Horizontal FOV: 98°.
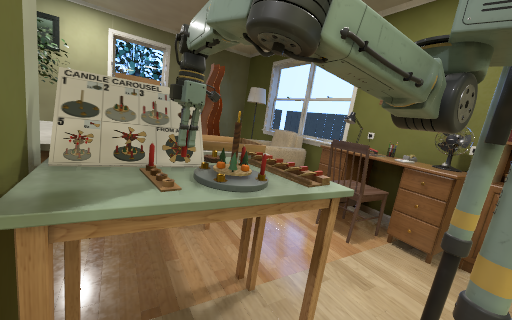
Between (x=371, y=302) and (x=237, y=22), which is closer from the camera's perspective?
(x=237, y=22)

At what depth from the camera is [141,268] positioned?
132.9 cm

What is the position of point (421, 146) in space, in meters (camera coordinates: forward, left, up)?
(2.361, -1.742, 0.142)

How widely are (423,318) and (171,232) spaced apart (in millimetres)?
1612

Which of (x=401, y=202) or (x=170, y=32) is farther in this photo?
(x=170, y=32)

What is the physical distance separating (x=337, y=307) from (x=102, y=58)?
5001 millimetres

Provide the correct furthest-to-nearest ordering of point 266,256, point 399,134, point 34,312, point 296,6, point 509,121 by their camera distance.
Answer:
point 399,134 > point 266,256 > point 509,121 > point 34,312 > point 296,6

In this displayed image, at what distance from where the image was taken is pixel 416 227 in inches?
74.56

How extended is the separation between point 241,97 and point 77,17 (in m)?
3.30

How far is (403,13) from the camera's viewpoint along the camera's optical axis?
2.55m

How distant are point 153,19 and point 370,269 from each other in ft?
16.19

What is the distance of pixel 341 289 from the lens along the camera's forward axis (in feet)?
4.58

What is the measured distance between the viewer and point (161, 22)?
13.634ft

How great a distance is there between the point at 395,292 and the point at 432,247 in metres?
0.65

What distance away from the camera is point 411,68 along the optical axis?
0.33m

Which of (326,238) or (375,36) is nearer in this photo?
(375,36)

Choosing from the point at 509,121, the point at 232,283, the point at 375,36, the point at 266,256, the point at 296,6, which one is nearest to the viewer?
the point at 296,6

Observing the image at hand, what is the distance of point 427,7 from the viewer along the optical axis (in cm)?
235.0

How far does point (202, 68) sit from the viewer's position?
55.6 cm

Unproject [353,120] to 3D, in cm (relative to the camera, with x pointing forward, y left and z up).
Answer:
(264.7, -115.0, 46.6)

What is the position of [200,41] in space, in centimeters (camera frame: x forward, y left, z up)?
(42.1, 10.4, 22.2)

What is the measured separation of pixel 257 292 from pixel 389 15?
128.30 inches

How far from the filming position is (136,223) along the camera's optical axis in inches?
18.96
